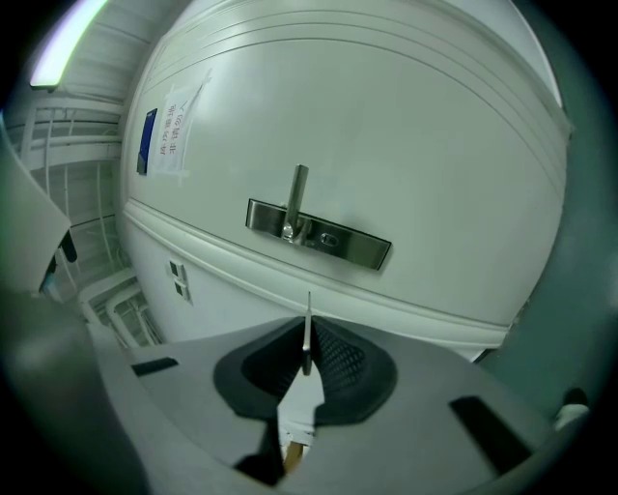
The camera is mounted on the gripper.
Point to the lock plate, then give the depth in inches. (x=319, y=233), 11.9 in
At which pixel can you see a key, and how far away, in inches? I don't see the key anywhere in the frame.
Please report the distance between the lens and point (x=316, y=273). Approx. 13.8 in
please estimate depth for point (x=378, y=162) Approx. 9.6 in
